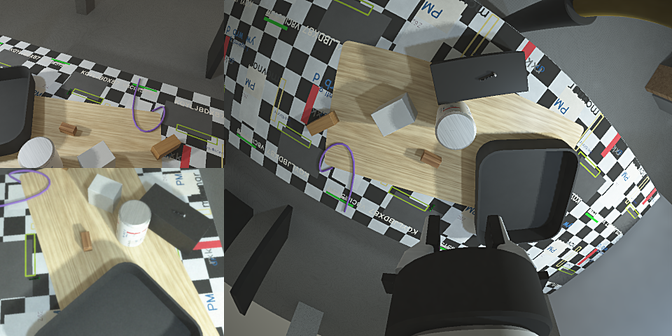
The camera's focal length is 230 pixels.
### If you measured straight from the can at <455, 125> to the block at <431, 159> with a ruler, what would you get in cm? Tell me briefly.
I'd say 14.8 cm.

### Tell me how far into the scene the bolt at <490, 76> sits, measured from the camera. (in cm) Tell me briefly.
38.3 cm or so.

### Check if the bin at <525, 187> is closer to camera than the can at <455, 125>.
No

